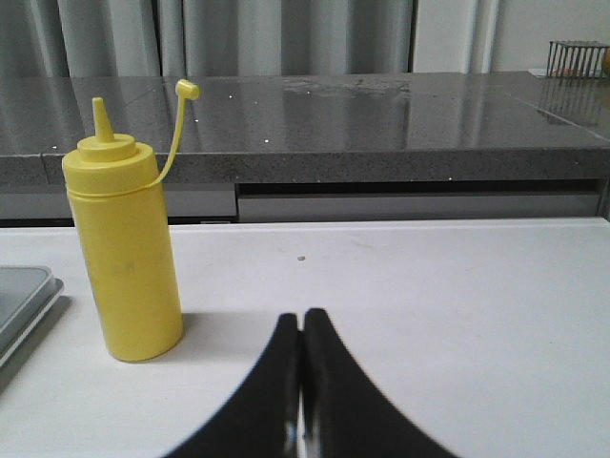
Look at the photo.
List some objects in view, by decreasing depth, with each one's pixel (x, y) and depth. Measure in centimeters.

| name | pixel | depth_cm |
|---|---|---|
| black wire basket | [572, 60] | 101.5 |
| gray tray | [27, 293] | 40.1 |
| yellow squeeze bottle | [114, 191] | 31.6 |

